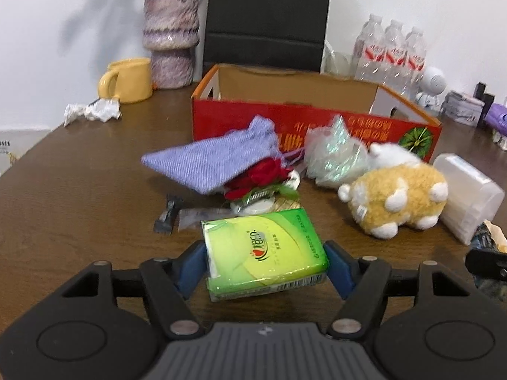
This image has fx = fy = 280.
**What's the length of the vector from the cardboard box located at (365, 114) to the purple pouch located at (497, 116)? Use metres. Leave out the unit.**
0.558

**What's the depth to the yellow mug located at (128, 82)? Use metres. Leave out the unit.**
0.472

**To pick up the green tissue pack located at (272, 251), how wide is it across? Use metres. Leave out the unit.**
0.061

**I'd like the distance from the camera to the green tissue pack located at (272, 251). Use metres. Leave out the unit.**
0.141

